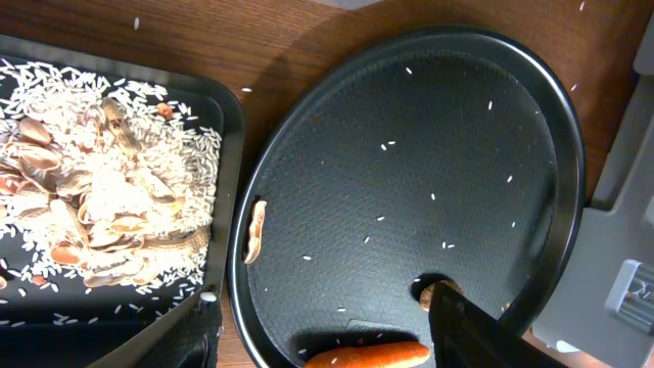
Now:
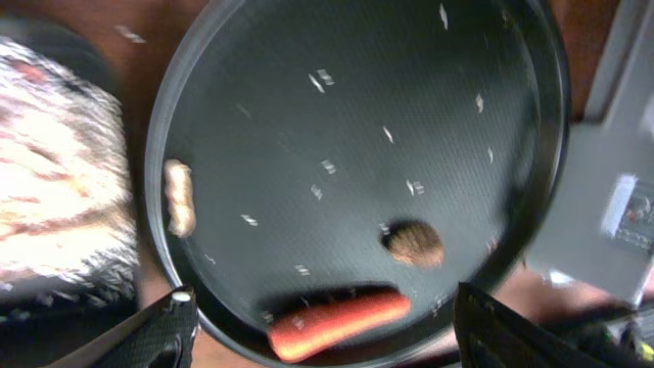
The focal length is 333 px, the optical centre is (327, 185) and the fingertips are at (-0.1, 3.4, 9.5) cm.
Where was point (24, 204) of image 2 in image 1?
[133, 219]
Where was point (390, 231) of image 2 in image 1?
[421, 283]
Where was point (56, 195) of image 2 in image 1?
[158, 214]
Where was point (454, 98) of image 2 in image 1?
[489, 174]
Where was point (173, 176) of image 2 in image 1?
[254, 210]
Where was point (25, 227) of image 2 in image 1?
[126, 239]
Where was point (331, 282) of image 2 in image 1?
[362, 324]
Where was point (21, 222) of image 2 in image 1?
[126, 234]
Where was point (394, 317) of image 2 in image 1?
[416, 364]
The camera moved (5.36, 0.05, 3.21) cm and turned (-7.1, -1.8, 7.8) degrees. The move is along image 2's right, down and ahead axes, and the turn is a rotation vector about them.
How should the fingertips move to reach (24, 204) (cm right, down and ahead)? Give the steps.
In image 1: (133, 219)
Lens distortion: small
Without the rotation = (133, 219) rotated by (7.1, 1.8, -7.8) degrees = (152, 202)
Parallax in x = 152 − 24 = 128 px
Pixels from centre = 152 − 327 = -175 px
Depth = (focal length × move right − pixels from centre × move ahead) ÷ parallax = (333 × 5.36 − (-175) × 3.21) ÷ 128 = (1784.88 − (-561.75)) ÷ 128 = 2346.63 ÷ 128 = 18.3 cm
Right of the camera ≈ -16.9 cm
Down from the camera ≈ 1.1 cm
From the fingertips = (right, down, depth) − fingertips = (-16.9, 1.1, 18.3) − (-0.1, 3.4, 9.5) = (-16.8, -2.3, 8.8) cm
Between the fingers? no
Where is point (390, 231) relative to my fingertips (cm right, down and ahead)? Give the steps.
In image 1: (421, 283)
Lens distortion: small
Without the rotation = (421, 283) rotated by (7.1, 1.8, -7.8) degrees = (439, 226)
Parallax in x = 439 − 390 = 49 px
Pixels from centre = 439 − 327 = 112 px
Depth = (focal length × move right − pixels from centre × move ahead) ÷ parallax = (333 × 5.36 − 112 × 3.21) ÷ 49 = (1784.88 − 359.52) ÷ 49 = 1425.36 ÷ 49 = 29.1 cm
Right of the camera = (x − centre x) × depth ÷ focal length = (390 − 327) × 29.1 ÷ 333 = 5.5 cm
Down from the camera = (y − centre y) × depth ÷ focal length = (231 − 185) × 29.1 ÷ 333 = 4.0 cm
From the fingertips = (right, down, depth) − fingertips = (5.5, 4.0, 29.1) − (-0.1, 3.4, 9.5) = (5.6, 0.6, 19.6) cm
Between the fingers? no
